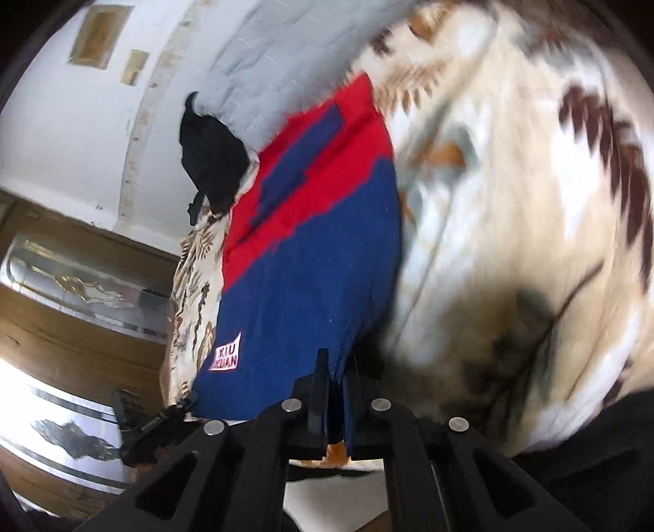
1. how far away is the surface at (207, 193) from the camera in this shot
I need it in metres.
0.710 m
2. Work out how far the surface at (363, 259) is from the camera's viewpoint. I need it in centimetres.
18.6 cm
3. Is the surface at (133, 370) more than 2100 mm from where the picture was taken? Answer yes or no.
no
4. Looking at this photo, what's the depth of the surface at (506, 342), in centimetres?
9.8 cm
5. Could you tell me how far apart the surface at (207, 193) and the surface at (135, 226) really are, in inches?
38.6 in
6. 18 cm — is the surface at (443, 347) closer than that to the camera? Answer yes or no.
yes
